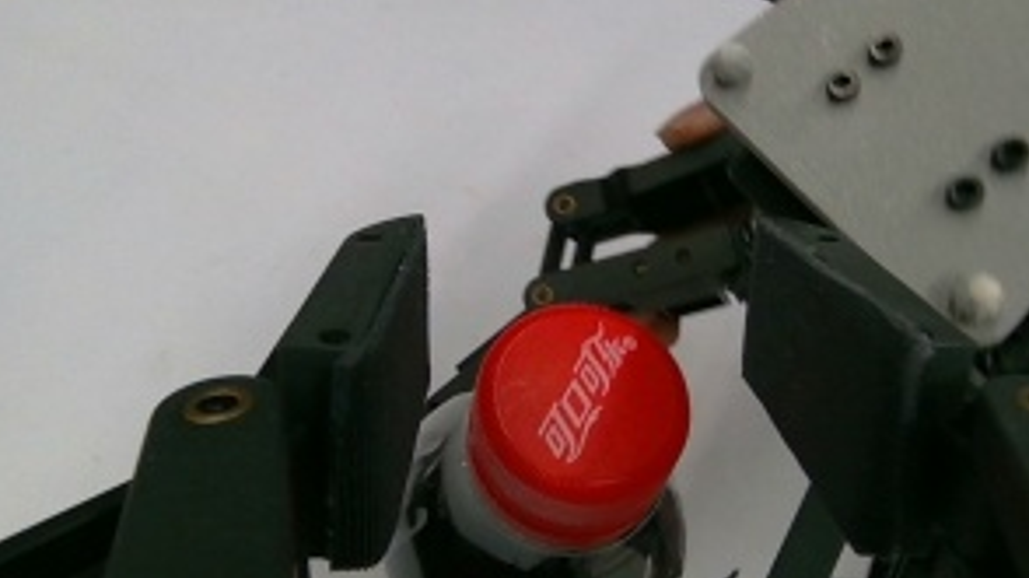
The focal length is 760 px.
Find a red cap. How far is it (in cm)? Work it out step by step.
Position in the image: (579, 436)
Opposite edges: (531, 533), (618, 315)
Size in the image = √((618 − 531)² + (533 − 315)²) = 235 px
True size ≈ 3.5 cm
Depth = focal length × true size / size in the image = 760 × 3.5 / 235 = 11.3 cm
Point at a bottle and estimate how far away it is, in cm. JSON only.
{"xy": [491, 530], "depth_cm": 12.8}
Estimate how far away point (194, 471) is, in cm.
6.3
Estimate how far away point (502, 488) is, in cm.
11.2
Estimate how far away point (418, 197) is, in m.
0.36
